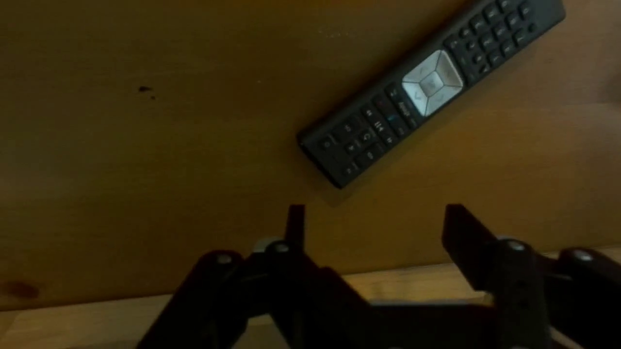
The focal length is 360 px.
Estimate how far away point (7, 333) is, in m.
0.270
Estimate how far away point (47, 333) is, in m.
0.269
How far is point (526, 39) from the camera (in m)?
0.232
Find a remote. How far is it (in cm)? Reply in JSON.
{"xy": [346, 142], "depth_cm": 24.6}
